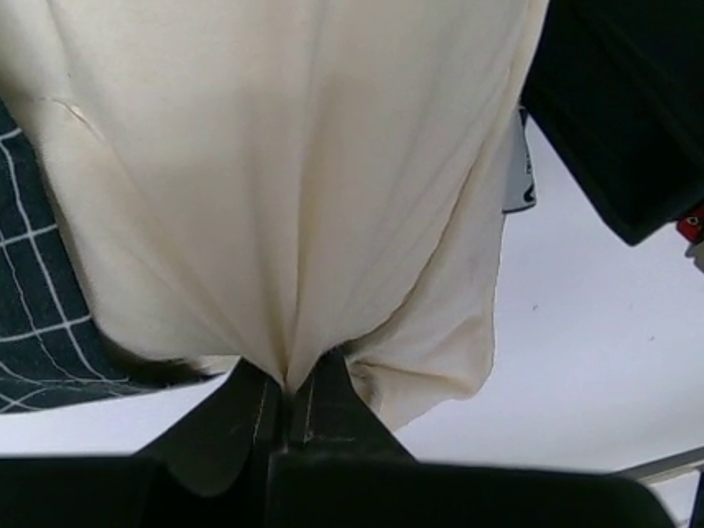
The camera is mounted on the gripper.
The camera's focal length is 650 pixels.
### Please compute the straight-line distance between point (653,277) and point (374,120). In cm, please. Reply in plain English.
In the real scene, point (653,277) and point (374,120) are separated by 24.7 centimeters, point to point.

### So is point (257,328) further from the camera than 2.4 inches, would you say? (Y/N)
Y

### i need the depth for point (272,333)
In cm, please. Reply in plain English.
Seen from the camera, point (272,333) lies at a depth of 12.4 centimeters.

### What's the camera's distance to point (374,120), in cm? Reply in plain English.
Point (374,120) is at a depth of 13.5 centimeters.

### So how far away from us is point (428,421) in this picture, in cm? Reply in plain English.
Point (428,421) is at a depth of 34.0 centimeters.

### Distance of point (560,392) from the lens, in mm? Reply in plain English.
Looking through the camera, point (560,392) is about 355 millimeters away.

